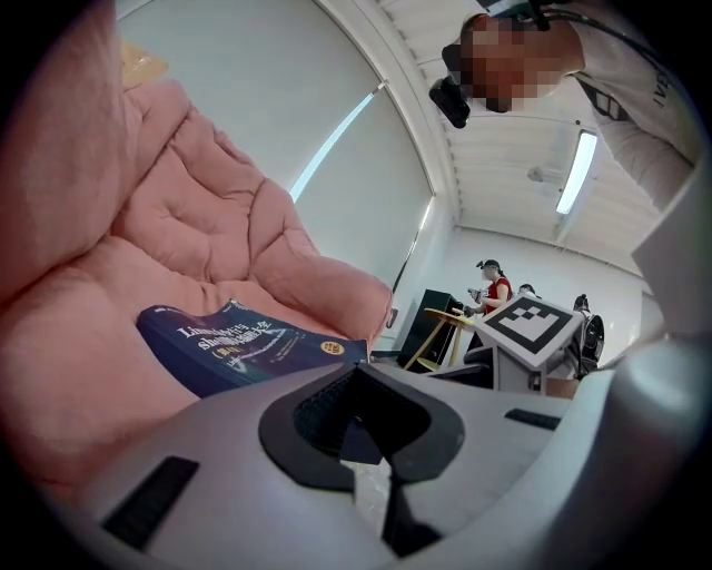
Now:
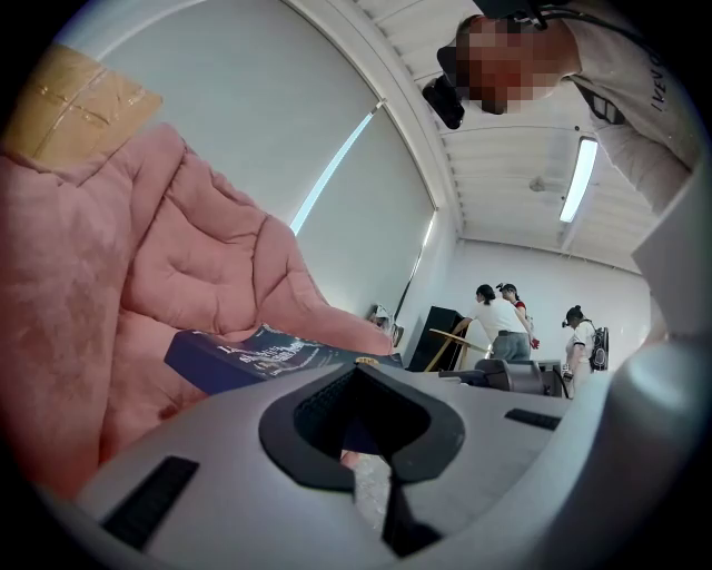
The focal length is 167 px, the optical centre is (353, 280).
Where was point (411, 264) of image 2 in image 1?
[406, 246]
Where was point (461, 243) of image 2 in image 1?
[457, 230]
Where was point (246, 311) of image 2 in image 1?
[239, 262]
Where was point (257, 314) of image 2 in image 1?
[251, 267]
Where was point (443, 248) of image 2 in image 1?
[439, 234]
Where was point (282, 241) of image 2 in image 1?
[279, 202]
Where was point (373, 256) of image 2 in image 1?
[369, 234]
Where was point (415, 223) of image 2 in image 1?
[412, 207]
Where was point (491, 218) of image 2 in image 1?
[488, 207]
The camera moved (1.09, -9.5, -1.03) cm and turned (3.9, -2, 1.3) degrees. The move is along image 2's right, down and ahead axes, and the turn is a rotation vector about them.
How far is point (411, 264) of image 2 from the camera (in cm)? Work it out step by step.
Match in image 1: (406, 246)
Lens distortion: small
Without the rotation = (406, 246) rotated by (-3.9, 2, -1.3) degrees = (411, 256)
Shift in y = 256 − 264 = -8 px, too small to triangulate
Depth ≈ 208.3 cm
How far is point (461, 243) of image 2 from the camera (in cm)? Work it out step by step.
Match in image 1: (457, 230)
Lens distortion: too large to triangulate
Depth ≈ 284.4 cm
